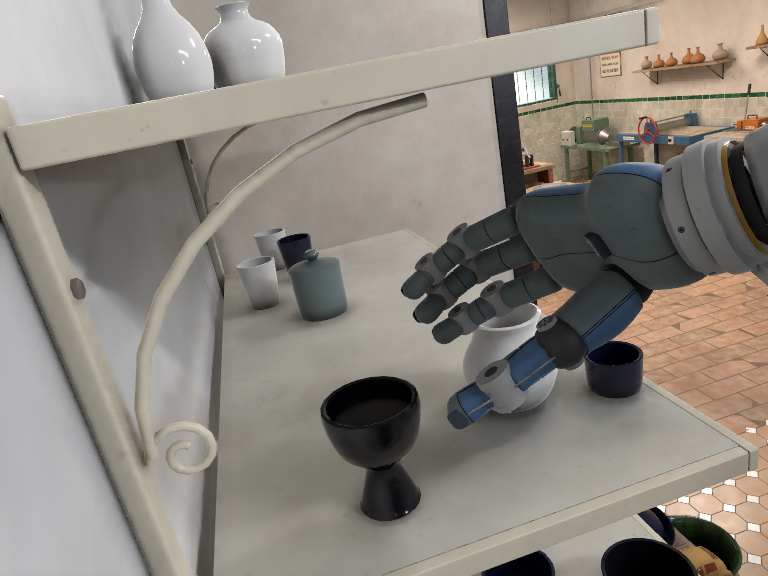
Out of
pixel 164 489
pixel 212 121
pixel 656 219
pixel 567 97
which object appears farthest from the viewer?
pixel 567 97

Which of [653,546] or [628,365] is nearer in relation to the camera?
[628,365]

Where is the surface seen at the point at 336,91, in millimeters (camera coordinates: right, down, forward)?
(-29, -121, 349)

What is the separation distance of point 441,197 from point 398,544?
1.500 metres

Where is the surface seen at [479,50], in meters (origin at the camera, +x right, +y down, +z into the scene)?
(0.062, -0.153, 0.364)

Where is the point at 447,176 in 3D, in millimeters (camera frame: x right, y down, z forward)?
(212, -372, 1882)

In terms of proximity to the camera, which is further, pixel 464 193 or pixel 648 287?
pixel 464 193

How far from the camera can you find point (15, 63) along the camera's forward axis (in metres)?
0.418

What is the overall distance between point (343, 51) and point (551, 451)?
1.440 m

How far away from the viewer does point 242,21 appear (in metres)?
0.952

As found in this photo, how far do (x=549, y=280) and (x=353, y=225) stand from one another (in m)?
1.359

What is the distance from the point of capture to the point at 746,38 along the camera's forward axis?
562.0 cm

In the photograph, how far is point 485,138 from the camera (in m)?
1.878

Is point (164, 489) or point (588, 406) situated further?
point (588, 406)

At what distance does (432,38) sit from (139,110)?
1.597 m

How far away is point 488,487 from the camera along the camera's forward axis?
55.4 cm

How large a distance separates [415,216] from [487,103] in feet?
1.425

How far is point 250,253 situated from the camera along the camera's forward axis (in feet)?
5.868

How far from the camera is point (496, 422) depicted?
2.142ft

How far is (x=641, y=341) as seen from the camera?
12.286 feet

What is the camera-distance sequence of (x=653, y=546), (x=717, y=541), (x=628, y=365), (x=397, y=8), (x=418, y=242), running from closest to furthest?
(x=628, y=365), (x=653, y=546), (x=418, y=242), (x=397, y=8), (x=717, y=541)

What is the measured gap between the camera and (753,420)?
281.3cm

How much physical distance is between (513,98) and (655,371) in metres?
2.240
